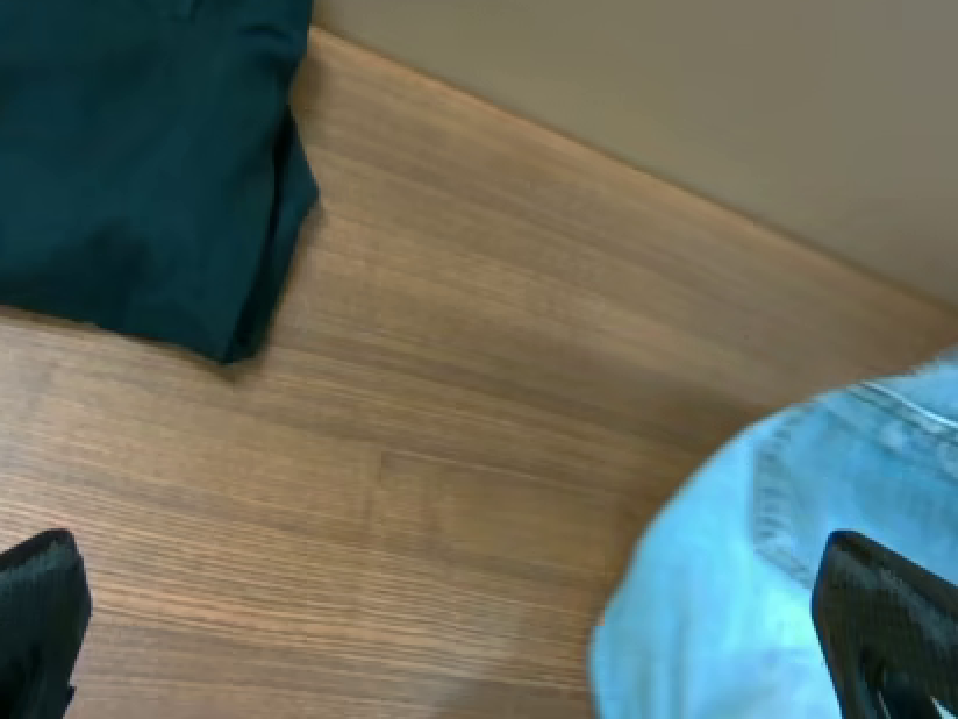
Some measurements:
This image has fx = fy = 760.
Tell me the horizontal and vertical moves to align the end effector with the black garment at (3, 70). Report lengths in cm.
left: 21.3 cm / up: 1.5 cm

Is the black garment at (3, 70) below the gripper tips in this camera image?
no

